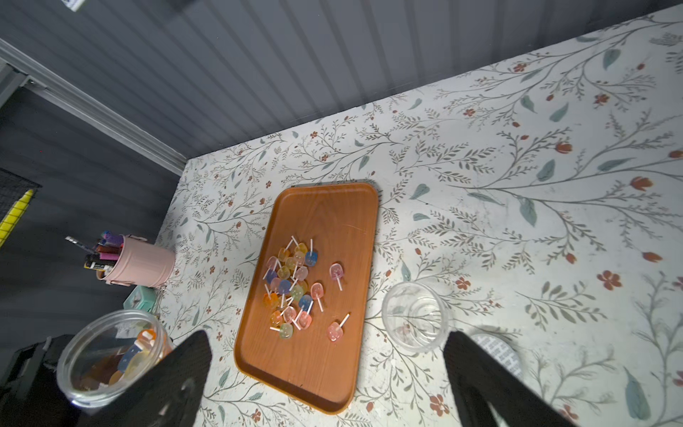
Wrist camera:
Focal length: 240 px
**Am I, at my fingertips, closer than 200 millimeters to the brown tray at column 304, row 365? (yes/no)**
No

